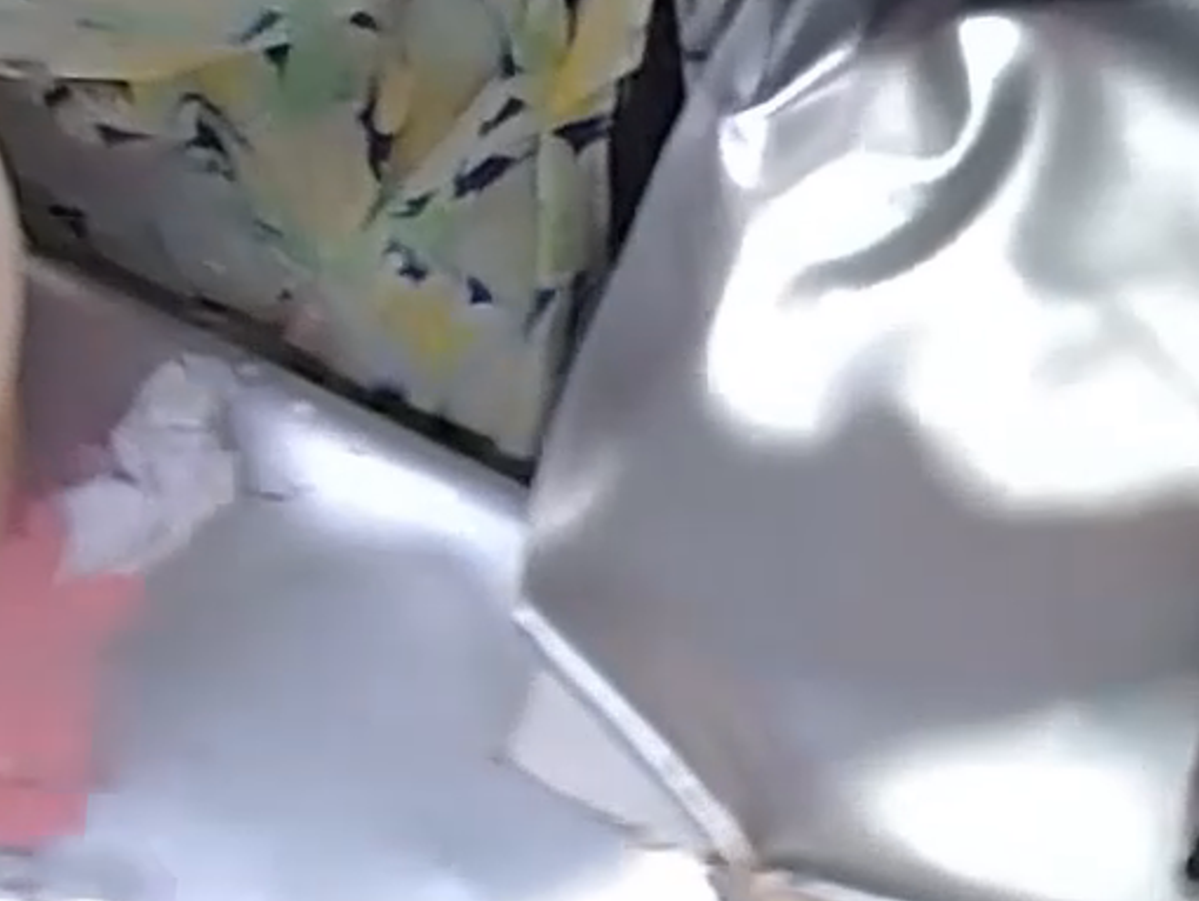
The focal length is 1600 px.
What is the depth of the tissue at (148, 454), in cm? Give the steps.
Opposite edges: (221, 375), (70, 570)
Physical size ~ 9.0 cm
Size in the image = sqrt((221 - 70)**2 + (570 - 375)**2) = 247 px
Distance from the camera = focal length * physical size / size in the image = 1600 * 9.0 / 247 = 58.3 cm
